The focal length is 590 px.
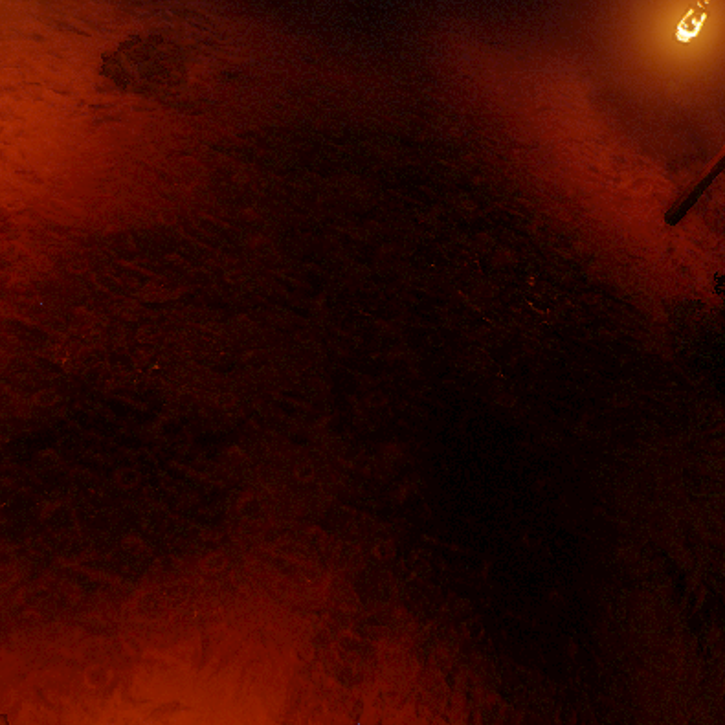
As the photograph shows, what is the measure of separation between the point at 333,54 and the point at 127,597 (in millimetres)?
7295

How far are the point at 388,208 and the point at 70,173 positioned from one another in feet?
11.1

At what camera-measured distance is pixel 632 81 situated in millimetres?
9688

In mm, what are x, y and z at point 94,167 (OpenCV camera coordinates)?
(-2818, -2121, 6686)

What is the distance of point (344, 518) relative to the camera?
17.5ft

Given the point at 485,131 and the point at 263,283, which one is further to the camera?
the point at 485,131

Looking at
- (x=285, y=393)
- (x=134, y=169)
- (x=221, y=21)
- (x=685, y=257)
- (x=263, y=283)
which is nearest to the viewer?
(x=285, y=393)

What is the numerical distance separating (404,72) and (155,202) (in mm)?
4310

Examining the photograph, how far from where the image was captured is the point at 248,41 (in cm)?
818

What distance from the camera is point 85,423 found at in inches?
212

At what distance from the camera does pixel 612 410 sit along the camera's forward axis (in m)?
6.29

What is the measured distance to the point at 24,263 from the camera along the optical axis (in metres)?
6.01

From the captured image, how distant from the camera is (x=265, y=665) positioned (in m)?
4.73

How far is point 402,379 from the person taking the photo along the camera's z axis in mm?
6059

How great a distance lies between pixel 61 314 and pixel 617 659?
587 cm

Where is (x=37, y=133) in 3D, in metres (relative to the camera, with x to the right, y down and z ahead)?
(-3.42, -2.49, 6.74)

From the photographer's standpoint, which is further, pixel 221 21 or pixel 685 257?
pixel 221 21

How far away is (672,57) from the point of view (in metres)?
10.4

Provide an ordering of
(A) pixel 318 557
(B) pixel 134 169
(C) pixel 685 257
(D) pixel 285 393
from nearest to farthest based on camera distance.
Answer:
(A) pixel 318 557, (D) pixel 285 393, (B) pixel 134 169, (C) pixel 685 257

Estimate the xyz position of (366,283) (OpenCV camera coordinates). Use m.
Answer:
(0.07, -0.90, 6.56)

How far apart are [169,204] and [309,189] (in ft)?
5.04

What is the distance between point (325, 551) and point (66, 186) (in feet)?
15.0

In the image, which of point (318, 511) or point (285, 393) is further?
point (285, 393)
